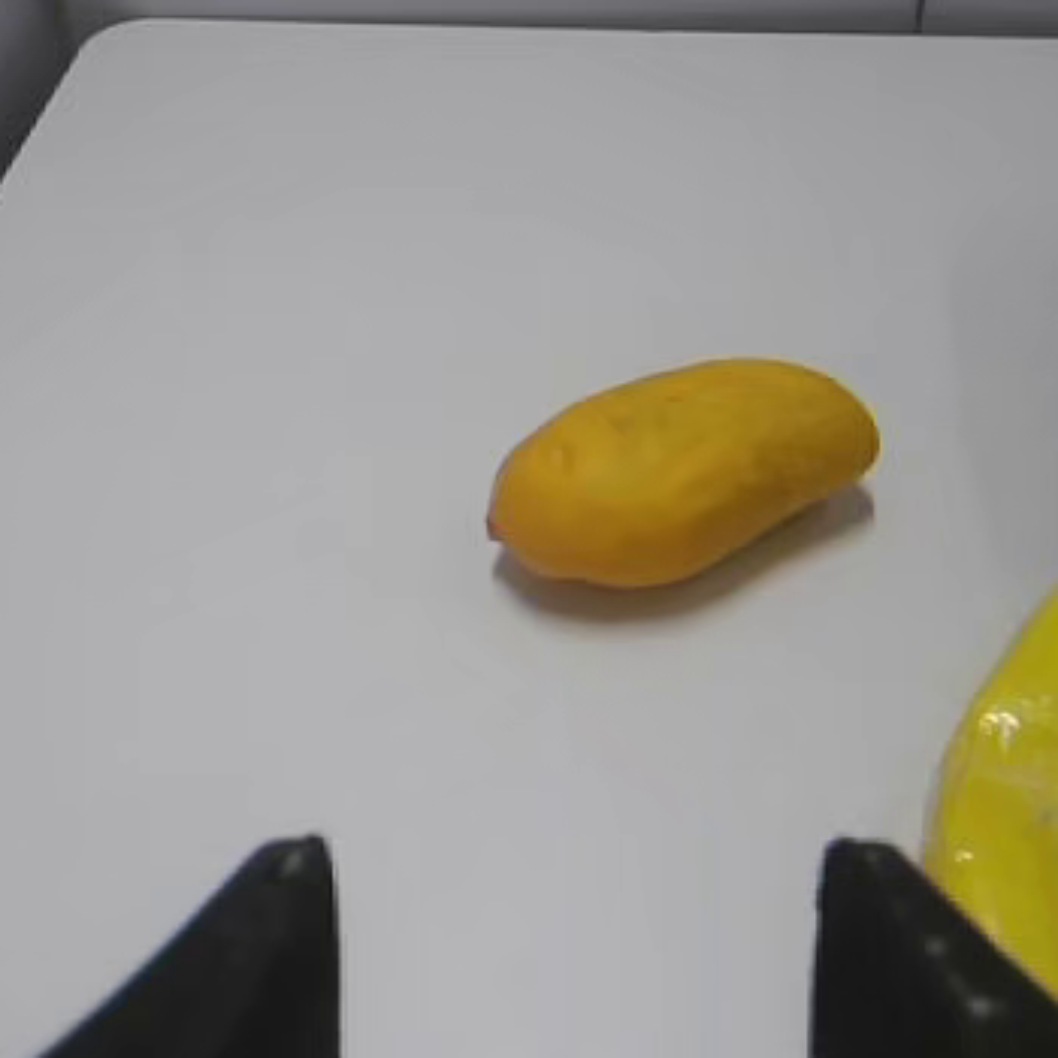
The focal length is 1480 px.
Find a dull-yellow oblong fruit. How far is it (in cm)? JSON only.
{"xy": [663, 473], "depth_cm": 39.1}
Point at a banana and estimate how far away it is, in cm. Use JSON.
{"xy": [1026, 745], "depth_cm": 36.3}
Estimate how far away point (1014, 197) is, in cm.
56.6
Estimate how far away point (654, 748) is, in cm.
39.2
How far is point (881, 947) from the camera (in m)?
0.106
